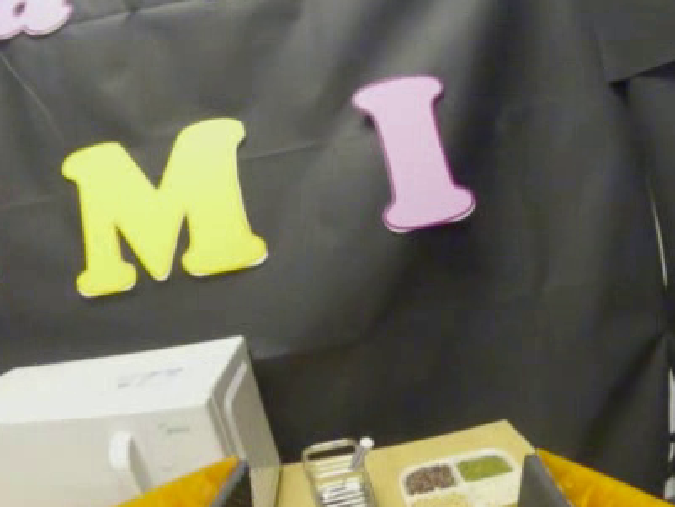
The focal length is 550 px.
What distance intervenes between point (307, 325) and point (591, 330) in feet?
1.767

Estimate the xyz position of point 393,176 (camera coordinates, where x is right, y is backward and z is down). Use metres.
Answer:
(0.094, -0.904, -0.149)

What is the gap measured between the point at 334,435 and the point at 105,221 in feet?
1.925

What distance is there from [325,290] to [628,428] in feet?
2.384

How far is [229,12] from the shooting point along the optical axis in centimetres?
91.6

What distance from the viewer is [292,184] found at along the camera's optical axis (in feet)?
3.017

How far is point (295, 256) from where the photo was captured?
911 millimetres

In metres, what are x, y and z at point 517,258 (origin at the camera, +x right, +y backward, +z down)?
(0.328, -0.950, 0.011)

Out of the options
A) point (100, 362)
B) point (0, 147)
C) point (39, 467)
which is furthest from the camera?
point (0, 147)

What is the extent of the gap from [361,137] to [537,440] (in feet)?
2.410

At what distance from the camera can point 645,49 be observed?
0.812 meters

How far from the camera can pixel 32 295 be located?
0.869 m

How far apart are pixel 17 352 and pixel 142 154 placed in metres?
0.476

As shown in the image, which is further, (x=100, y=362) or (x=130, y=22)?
(x=130, y=22)

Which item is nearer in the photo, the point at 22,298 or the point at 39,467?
the point at 39,467

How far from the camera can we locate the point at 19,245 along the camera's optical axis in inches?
34.18

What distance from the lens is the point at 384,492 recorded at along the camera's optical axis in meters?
0.671

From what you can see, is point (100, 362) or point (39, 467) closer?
point (39, 467)

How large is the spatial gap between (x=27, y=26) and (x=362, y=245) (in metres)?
0.840

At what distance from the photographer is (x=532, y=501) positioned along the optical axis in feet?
0.429

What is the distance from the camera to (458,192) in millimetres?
907

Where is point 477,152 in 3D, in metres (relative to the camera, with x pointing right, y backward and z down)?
(0.248, -0.928, -0.205)

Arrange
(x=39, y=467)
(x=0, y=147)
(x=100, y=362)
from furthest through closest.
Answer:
(x=0, y=147), (x=100, y=362), (x=39, y=467)
